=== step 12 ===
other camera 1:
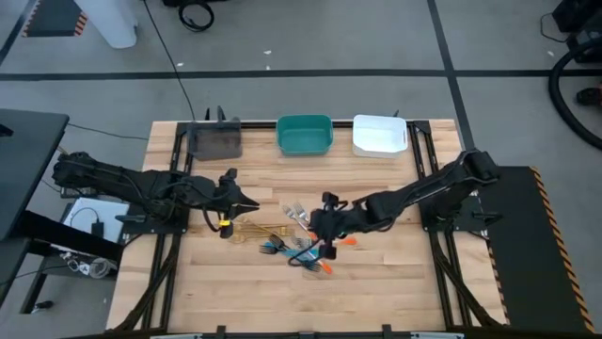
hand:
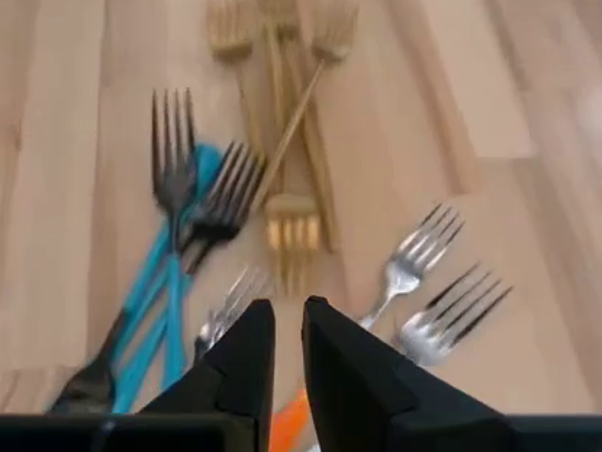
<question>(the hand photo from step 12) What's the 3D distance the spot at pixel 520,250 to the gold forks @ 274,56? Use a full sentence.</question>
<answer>distance from the spot at pixel 520,250 to the gold forks @ 274,56 is roughly 19.4 cm</answer>
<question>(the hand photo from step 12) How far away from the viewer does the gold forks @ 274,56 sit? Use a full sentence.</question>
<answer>The z-distance from the camera to the gold forks @ 274,56 is 31.7 cm.</answer>
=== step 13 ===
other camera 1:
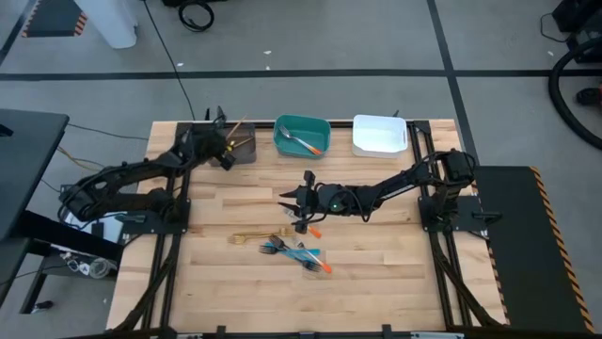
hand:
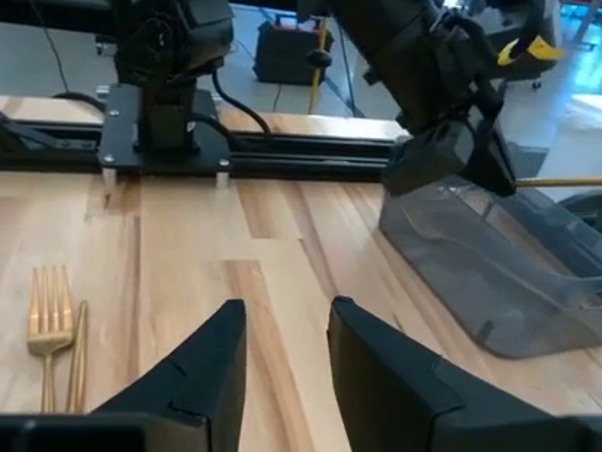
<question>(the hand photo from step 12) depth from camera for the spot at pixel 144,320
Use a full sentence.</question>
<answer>The range from the camera to the spot at pixel 144,320 is 23.2 cm.</answer>
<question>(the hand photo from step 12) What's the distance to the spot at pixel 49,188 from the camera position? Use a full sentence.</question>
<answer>The spot at pixel 49,188 is at a depth of 25.7 cm.</answer>
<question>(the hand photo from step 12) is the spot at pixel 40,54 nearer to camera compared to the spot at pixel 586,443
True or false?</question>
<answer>false</answer>
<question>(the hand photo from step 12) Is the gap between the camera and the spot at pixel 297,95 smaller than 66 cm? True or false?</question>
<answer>true</answer>
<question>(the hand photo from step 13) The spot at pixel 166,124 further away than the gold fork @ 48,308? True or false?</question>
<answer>true</answer>
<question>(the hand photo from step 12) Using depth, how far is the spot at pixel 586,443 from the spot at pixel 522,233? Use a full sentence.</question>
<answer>The segment joining the spot at pixel 586,443 and the spot at pixel 522,233 has a length of 26.8 cm.</answer>
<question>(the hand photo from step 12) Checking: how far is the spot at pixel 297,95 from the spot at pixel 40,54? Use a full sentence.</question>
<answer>In the real scene, the spot at pixel 297,95 and the spot at pixel 40,54 are separated by 17.4 cm, point to point.</answer>
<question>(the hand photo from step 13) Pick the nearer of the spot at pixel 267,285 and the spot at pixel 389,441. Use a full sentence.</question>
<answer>In the depth comparison of the spot at pixel 267,285 and the spot at pixel 389,441, the closer one is the spot at pixel 389,441.</answer>
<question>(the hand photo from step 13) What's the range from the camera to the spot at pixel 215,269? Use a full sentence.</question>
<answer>Looking through the camera, the spot at pixel 215,269 is about 35.6 cm away.</answer>
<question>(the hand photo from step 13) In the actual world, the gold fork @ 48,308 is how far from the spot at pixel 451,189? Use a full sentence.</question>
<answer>The distance separating the gold fork @ 48,308 and the spot at pixel 451,189 is roughly 29.8 cm.</answer>
